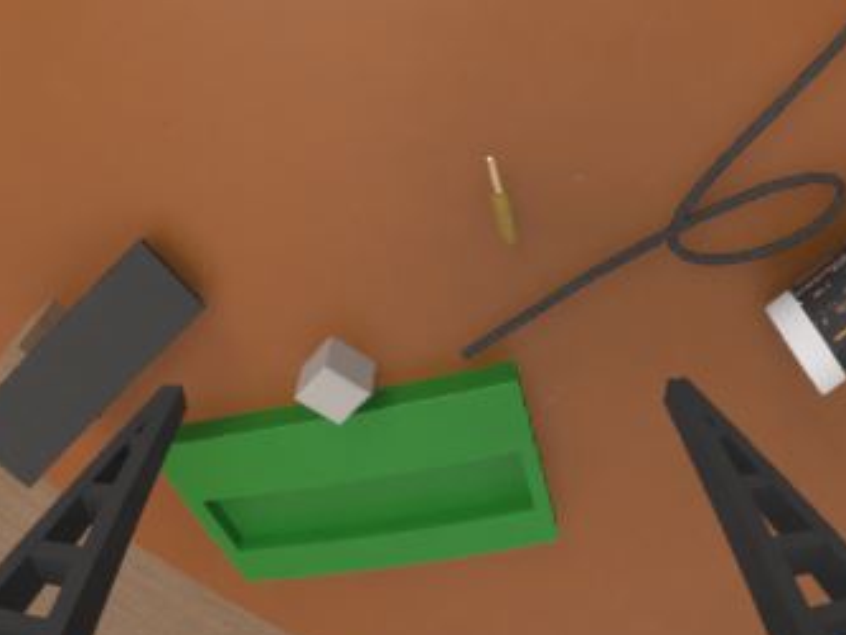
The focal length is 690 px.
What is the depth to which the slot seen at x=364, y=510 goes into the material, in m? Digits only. 0.013
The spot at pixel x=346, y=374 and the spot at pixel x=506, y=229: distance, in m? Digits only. 0.103
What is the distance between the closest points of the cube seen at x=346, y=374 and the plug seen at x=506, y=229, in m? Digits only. 0.095
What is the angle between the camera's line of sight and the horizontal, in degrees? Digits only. 55
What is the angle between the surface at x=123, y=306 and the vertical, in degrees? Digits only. 58
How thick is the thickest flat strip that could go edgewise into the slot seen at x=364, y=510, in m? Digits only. 0.053
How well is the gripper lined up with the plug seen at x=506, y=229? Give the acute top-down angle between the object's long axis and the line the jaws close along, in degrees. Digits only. 75
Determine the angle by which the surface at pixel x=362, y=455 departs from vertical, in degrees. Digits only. 90
